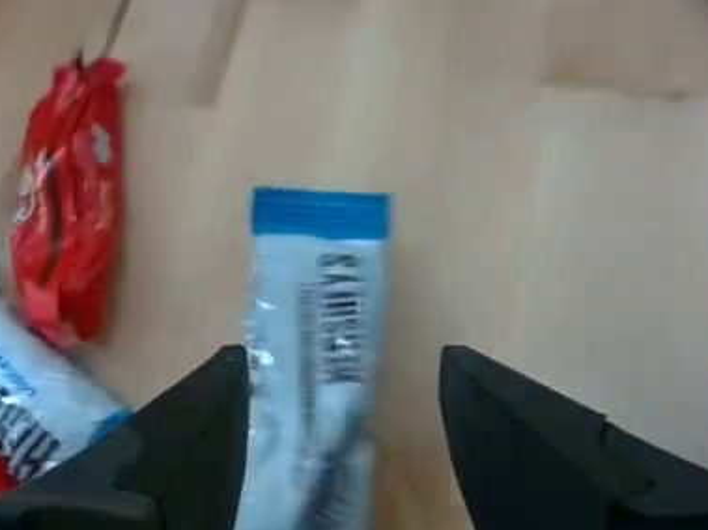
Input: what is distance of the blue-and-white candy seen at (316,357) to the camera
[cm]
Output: It's about 13.0 centimetres away.
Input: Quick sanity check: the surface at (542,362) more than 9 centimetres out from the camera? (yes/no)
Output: Yes
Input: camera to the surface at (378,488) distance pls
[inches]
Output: Looks like 5.2 inches.
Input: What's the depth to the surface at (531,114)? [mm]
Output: Depth: 155 millimetres.
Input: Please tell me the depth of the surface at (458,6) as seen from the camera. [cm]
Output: Estimated at 16.9 centimetres.
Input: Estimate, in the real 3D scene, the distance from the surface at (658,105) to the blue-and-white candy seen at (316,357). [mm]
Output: They're about 100 millimetres apart.
